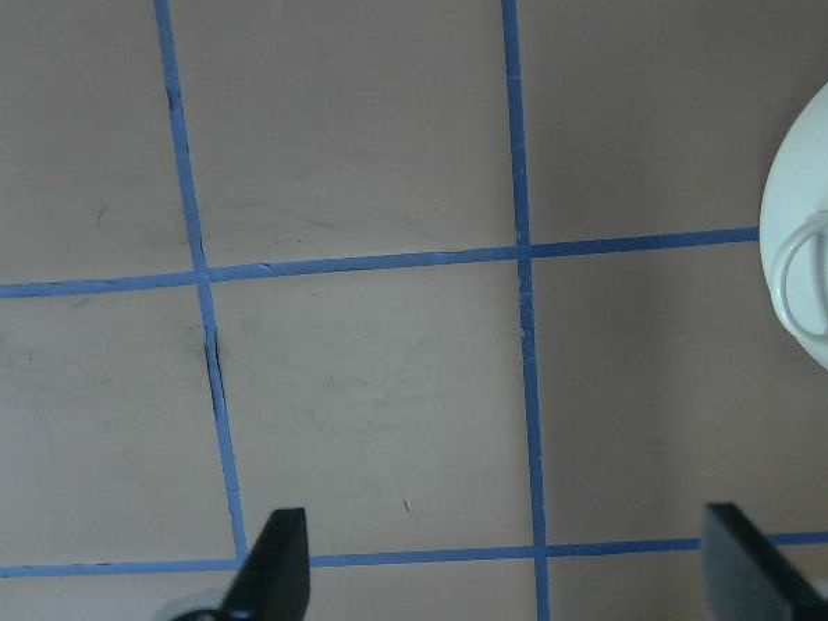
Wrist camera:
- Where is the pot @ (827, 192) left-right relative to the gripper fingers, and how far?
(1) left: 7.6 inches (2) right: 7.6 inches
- (2)
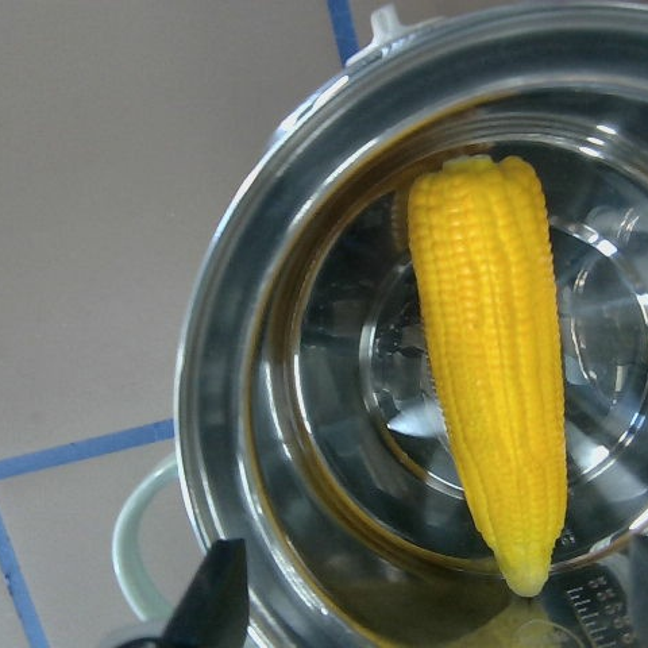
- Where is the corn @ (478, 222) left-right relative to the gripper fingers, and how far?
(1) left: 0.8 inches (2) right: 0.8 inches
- (2)
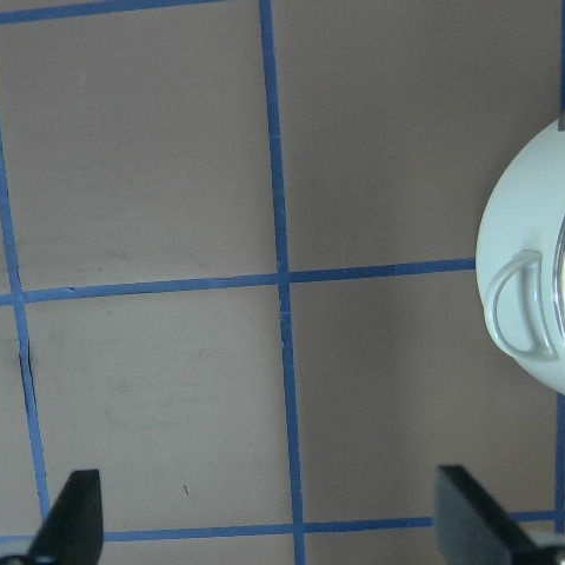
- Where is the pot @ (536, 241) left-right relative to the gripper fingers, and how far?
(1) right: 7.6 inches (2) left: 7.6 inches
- (1)
